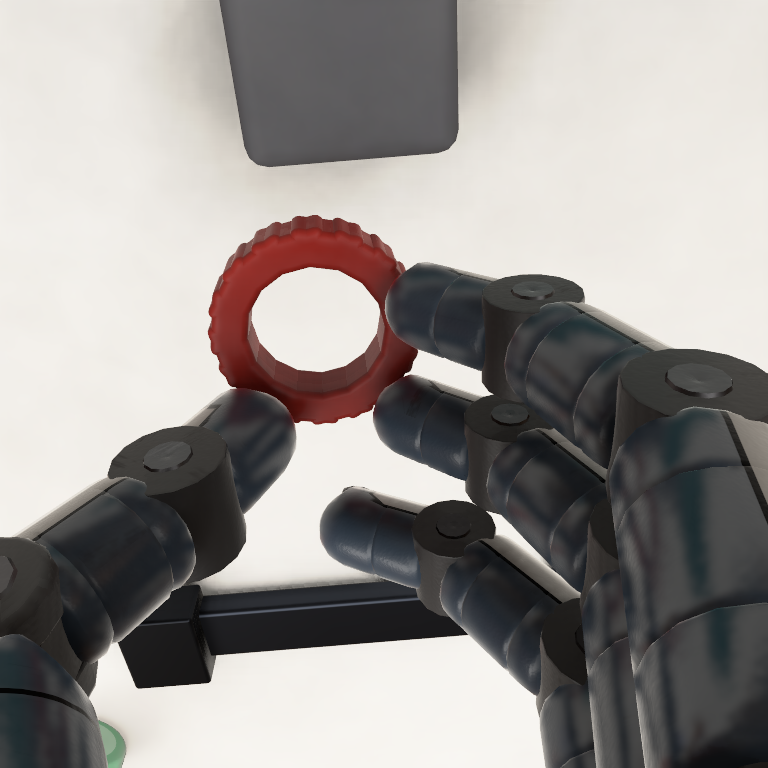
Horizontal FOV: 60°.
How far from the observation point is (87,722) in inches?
2.99

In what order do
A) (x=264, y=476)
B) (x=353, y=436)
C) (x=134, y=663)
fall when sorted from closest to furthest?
1. (x=264, y=476)
2. (x=353, y=436)
3. (x=134, y=663)

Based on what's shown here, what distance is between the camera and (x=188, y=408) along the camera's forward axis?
0.29 m

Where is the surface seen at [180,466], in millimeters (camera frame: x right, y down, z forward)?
(-33, 13, 107)

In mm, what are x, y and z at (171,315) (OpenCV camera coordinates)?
(-86, -28, 267)

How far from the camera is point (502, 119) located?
0.770 ft

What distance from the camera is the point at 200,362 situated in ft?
0.91

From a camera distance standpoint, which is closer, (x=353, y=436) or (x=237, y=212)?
(x=237, y=212)

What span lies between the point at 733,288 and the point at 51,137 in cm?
26.7

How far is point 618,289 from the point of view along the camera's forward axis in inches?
10.60

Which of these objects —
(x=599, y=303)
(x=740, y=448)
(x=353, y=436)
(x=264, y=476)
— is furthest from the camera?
(x=353, y=436)

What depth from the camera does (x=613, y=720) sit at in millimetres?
70

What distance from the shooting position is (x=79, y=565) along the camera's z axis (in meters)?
0.09

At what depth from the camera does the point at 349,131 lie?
178 mm

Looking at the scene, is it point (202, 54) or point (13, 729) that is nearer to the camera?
point (13, 729)

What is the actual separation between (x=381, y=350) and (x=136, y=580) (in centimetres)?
6.4

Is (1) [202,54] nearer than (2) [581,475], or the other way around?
(2) [581,475]

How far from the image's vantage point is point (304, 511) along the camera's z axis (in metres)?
0.32

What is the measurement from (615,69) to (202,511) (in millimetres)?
208

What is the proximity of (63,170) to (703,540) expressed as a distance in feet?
0.81

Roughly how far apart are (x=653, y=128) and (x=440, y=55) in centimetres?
10.8

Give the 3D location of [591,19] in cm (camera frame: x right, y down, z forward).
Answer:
(6.9, -12.1, 22.0)

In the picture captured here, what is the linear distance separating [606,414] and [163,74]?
20.5 cm
